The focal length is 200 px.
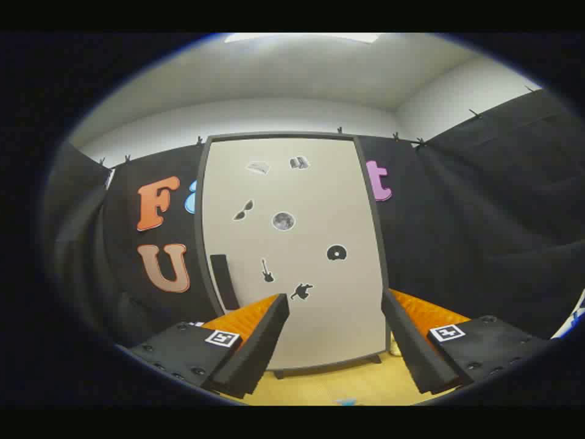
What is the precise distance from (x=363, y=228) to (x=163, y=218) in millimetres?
927

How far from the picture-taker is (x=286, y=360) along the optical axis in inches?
13.96

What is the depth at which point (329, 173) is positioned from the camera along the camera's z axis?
43.9 cm

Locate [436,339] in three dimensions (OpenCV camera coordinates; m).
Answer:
(0.062, 0.063, 0.056)

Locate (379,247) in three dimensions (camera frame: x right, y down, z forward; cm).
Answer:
(19.3, 7.3, 41.4)

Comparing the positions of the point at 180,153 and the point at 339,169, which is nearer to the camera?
the point at 339,169

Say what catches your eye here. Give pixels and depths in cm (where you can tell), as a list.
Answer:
- dark vertical handle (223, 281): 35.2 cm
- light wooden tabletop (339, 384)

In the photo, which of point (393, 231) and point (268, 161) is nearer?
point (268, 161)

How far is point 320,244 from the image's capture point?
40.2 centimetres

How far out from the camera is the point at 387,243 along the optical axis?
3.095 ft

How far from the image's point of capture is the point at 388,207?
0.992 m

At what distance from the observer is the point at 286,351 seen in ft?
1.172

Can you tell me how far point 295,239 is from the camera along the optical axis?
1.305 ft

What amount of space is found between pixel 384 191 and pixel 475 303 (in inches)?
37.46

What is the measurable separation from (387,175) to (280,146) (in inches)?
33.11

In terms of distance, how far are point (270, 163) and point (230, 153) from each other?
0.335ft

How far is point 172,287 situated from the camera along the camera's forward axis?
76.6cm

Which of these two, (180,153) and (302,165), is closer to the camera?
(302,165)
